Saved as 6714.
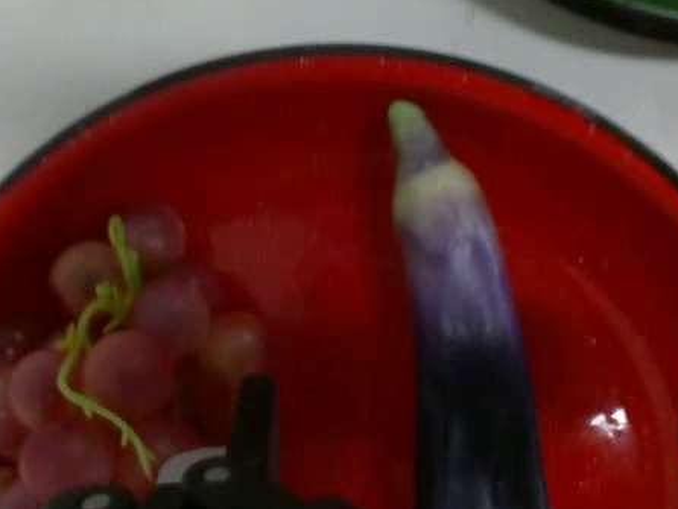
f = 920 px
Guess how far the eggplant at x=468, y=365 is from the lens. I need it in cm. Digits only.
22.0

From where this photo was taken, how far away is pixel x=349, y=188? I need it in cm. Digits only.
25.3

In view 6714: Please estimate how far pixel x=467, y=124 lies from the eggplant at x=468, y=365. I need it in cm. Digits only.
5.9

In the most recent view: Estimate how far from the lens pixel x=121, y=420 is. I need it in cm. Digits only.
20.4

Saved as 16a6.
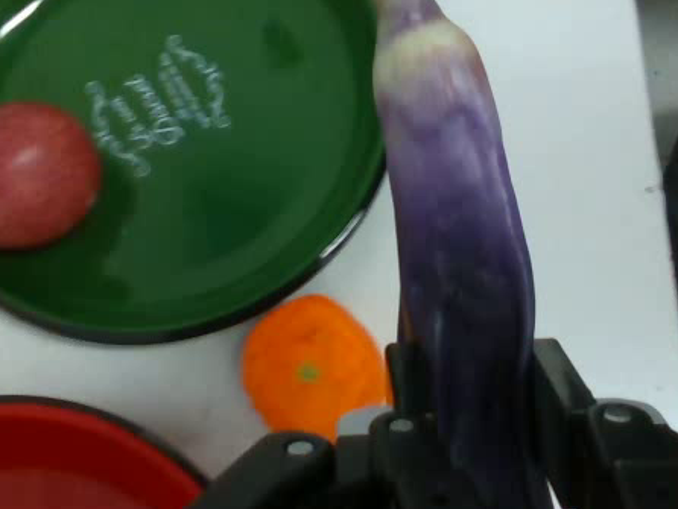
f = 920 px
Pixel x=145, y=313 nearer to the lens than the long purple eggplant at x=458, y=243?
No.

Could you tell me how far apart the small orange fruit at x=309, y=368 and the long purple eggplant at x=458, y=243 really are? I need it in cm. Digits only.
18.0

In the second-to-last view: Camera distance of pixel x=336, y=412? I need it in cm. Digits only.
26.2

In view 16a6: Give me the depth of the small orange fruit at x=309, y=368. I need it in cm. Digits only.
35.6

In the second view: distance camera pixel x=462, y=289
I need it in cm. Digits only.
18.7

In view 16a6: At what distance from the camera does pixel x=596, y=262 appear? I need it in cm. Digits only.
41.4

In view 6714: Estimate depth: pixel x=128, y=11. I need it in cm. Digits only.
27.1

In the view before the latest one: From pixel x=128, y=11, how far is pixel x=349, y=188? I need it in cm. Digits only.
8.5

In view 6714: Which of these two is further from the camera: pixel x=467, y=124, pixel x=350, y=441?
pixel x=350, y=441

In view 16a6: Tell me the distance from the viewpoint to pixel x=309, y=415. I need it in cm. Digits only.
35.2

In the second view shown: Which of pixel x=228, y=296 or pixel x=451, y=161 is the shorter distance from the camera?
pixel x=451, y=161

